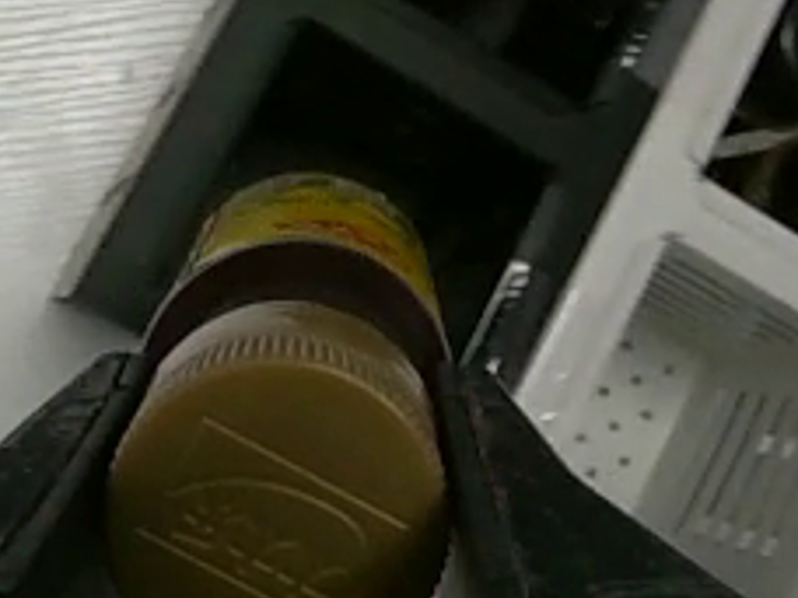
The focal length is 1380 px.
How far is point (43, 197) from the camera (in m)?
0.44
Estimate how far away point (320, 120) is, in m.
0.41
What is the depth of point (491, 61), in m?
0.34
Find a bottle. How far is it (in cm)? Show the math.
Location: (274, 484)
Endpoints: (127, 431), (435, 431)
Size in pixels = 435 - 127 = 308 px
True size ≈ 2.6 cm
Distance from the camera = focal length * true size / size in pixels = 1380 * 2.6 / 308 = 11.6 cm
